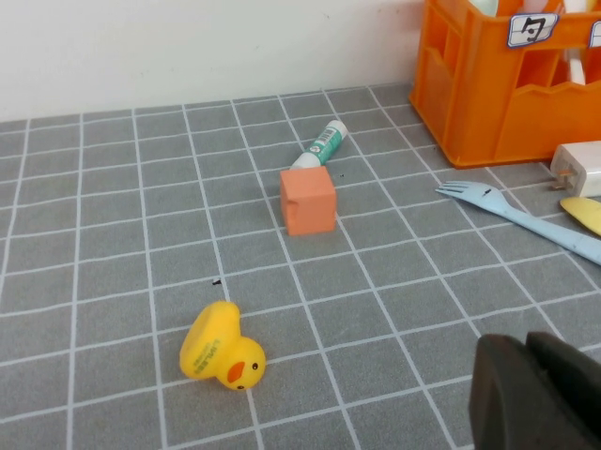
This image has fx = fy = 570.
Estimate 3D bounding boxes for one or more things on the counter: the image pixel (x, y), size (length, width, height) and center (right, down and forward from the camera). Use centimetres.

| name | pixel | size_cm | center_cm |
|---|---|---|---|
| yellow plastic object | [214, 345] | [4.6, 4.0, 4.1] | [-4.2, 7.3, 32.6] |

